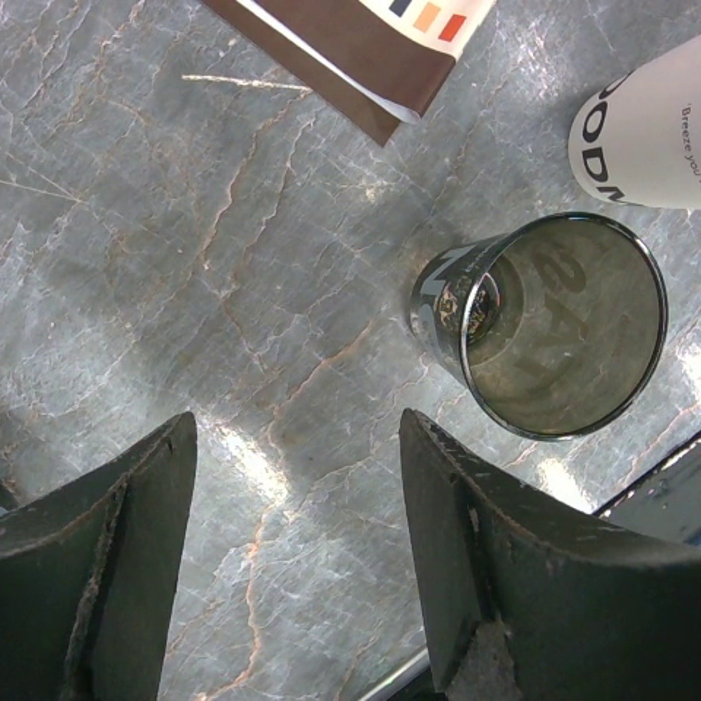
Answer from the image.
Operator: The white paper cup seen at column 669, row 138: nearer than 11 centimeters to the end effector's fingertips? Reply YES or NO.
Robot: NO
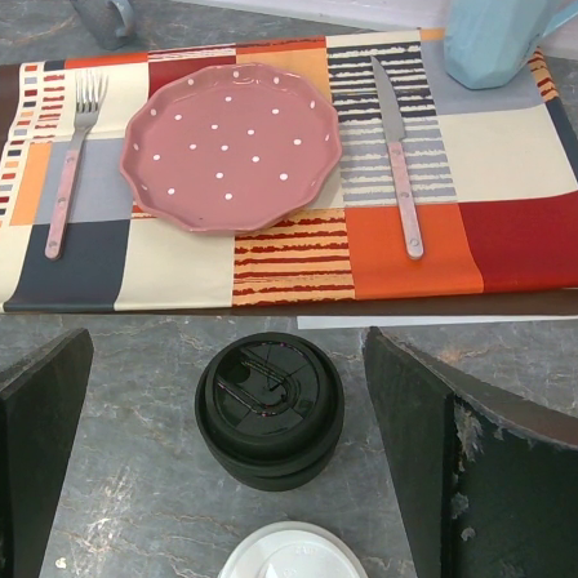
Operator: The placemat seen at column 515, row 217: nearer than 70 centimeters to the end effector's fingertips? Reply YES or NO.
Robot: YES
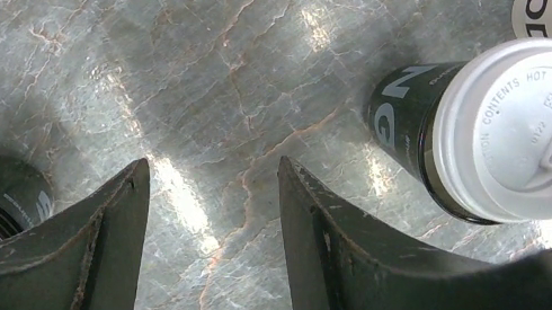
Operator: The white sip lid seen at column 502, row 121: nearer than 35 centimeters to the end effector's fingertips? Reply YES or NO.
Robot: YES
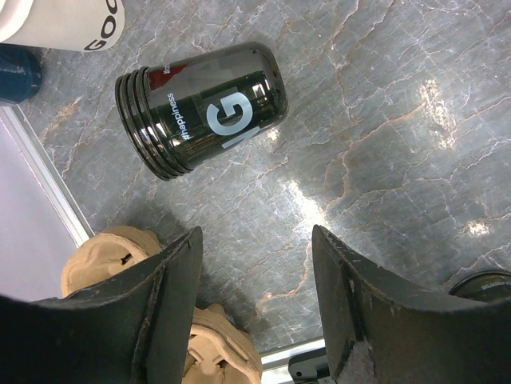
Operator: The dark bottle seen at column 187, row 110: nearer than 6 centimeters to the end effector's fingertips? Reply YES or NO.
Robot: NO
